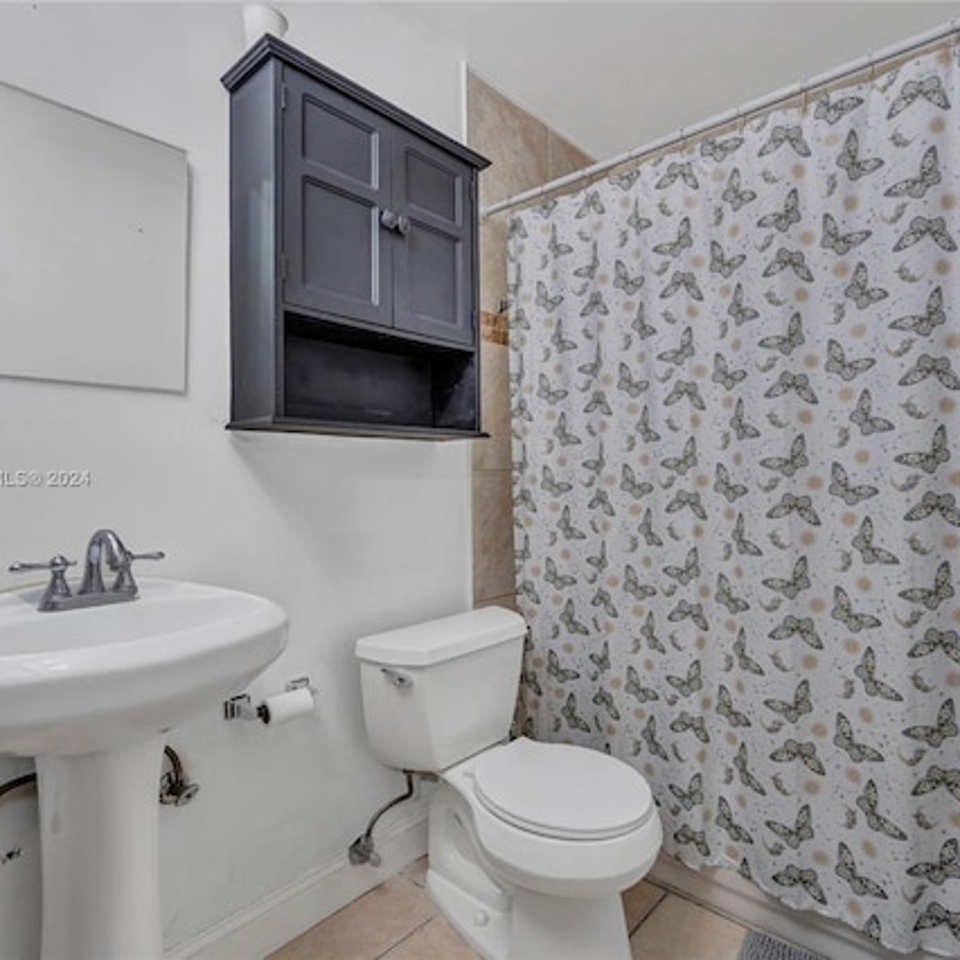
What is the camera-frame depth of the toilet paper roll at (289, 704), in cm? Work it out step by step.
Edge pixels: (257, 714), (315, 698)
Real span across the view: about 13.2 cm
Span in the image = sqrt((315 - 257)^2 + (714 - 698)^2) = 60 px
Focal length: about 600 px
Distance from the camera = focal length * real span / span in the image = 600 * 13.2 / 60 = 132.0 cm
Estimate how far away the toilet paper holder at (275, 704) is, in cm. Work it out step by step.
Edge pixels: (223, 716), (315, 693)
Real span across the view: about 21.2 cm
Span in the image = sqrt((315 - 223)^2 + (716 - 693)^2) = 95 px
Distance from the camera = focal length * real span / span in the image = 600 * 21.2 / 95 = 133.9 cm
